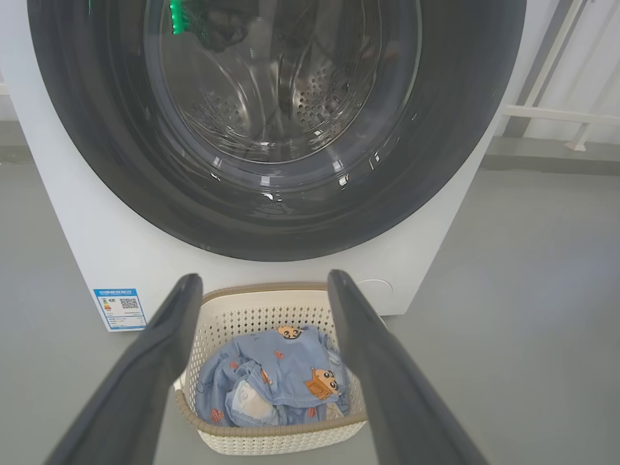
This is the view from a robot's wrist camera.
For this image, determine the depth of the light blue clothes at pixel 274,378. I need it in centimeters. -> 43.7 centimetres
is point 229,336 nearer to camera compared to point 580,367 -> Yes
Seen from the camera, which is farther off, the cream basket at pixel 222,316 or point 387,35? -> The cream basket at pixel 222,316
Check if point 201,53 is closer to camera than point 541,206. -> Yes
